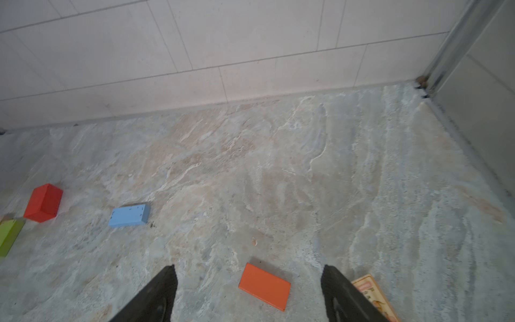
Depth estimate for the light blue block at pixel [133, 215], please.
A. 31 cm
B. 44 cm
Answer: A
How much distance separates the camera from the red cross-block?
A. 24 cm
B. 34 cm
Answer: B
Quick one: depth of the orange block at pixel [261, 284]?
A. 37 cm
B. 23 cm
Answer: B
Work out how long the orange block at pixel [261, 284] is.
A. 11 cm
B. 3 cm
C. 6 cm
Answer: C
